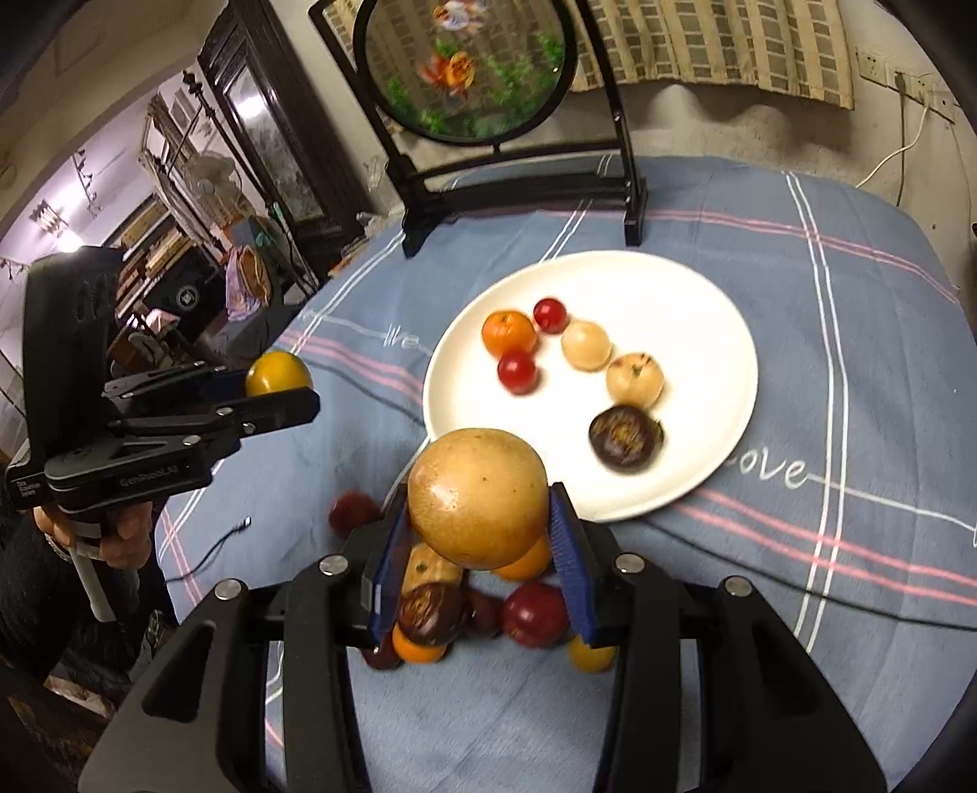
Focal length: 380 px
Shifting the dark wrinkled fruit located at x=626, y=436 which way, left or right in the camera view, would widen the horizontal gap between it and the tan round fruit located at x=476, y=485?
right

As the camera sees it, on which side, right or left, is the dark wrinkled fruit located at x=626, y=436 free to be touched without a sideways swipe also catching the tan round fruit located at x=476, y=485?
right

